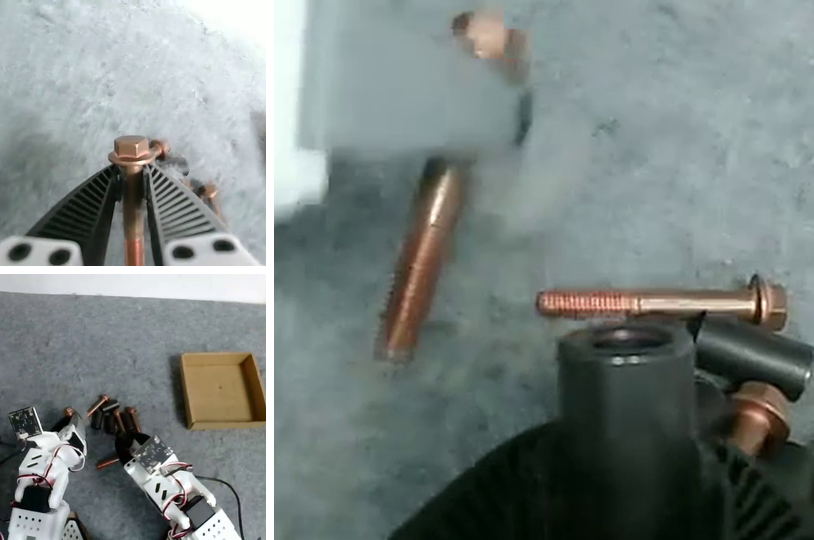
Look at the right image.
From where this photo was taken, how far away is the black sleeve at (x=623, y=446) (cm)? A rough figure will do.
Around 11 cm.

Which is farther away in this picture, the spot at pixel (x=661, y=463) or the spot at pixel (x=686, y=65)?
The spot at pixel (x=686, y=65).

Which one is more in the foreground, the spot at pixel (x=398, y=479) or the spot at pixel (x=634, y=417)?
The spot at pixel (x=634, y=417).

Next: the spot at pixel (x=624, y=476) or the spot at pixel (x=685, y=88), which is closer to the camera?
The spot at pixel (x=624, y=476).

